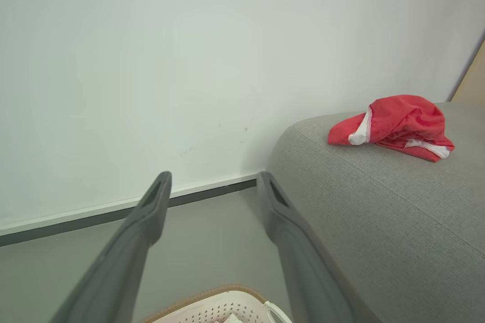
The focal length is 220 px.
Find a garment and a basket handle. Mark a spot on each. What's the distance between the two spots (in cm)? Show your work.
Garment: at (401, 124), depth ≈ 39.5 cm
Basket handle: at (273, 308), depth ≈ 36.6 cm
Offset across the image ≈ 40.9 cm
Depth offset = 39.5 - 36.6 = 2.9 cm
Straight-line distance = √(offset across the image² + depth offset²) = √(40.9² + 2.9²) = 41.0 cm
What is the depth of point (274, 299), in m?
0.515
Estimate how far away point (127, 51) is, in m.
0.454
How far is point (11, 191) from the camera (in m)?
0.506
